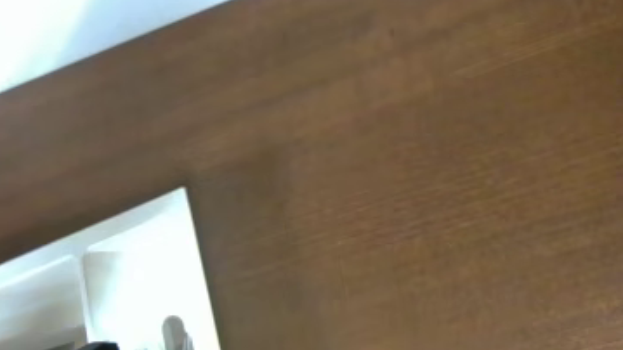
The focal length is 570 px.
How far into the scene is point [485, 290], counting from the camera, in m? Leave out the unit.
0.361

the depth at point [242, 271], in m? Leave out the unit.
0.433

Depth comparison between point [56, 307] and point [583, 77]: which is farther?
point [56, 307]

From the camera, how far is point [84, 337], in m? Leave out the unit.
0.448

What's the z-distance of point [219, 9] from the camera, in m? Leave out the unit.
0.509

